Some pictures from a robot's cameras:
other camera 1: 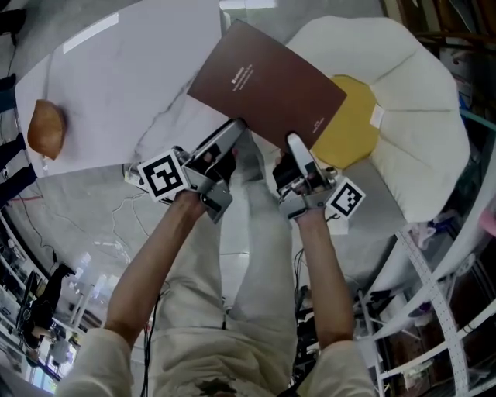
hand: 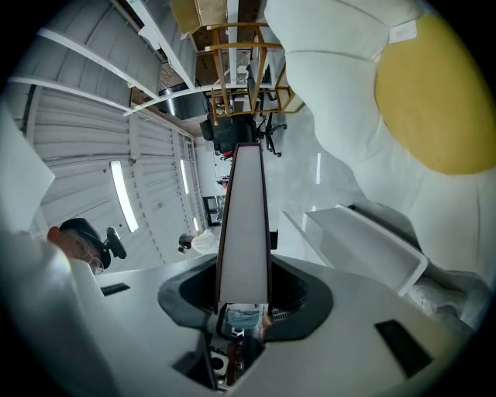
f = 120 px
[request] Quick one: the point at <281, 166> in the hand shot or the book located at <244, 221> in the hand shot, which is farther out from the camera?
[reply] point at <281, 166> in the hand shot
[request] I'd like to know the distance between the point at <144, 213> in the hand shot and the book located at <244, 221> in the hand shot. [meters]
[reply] 3.41
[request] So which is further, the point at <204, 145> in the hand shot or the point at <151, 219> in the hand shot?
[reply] point at <204, 145> in the hand shot
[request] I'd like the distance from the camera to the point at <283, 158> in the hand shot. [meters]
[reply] 1.55
